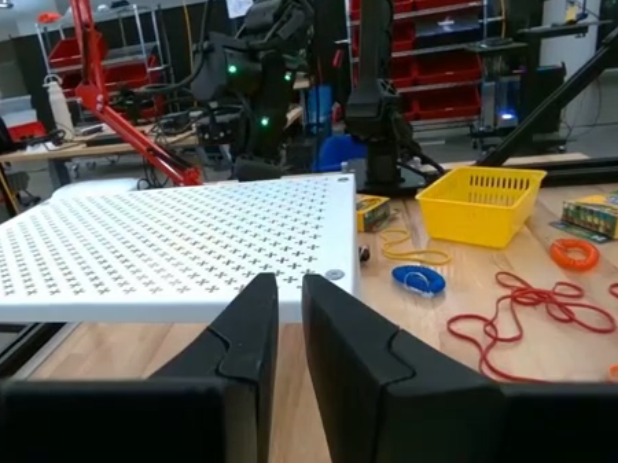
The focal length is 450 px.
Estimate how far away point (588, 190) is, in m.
0.64
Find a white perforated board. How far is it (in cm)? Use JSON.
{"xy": [135, 256], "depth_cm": 29.8}
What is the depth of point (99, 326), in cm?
48.9
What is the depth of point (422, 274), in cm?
47.3
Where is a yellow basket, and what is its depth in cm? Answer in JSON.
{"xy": [486, 221], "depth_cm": 51.7}
